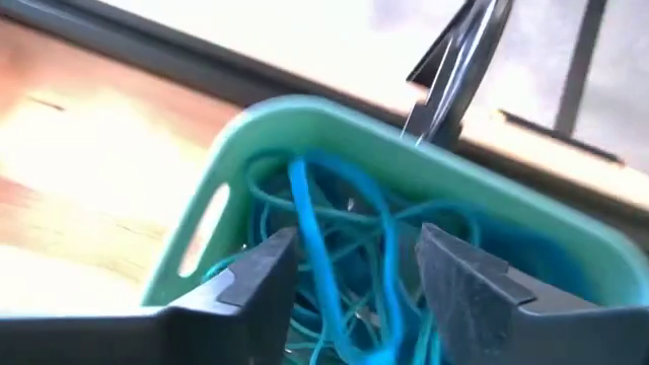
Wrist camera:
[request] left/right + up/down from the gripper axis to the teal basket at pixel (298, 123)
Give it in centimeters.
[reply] left: 2.2, up: 3.5
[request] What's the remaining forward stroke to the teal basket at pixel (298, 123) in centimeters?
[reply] 1.9
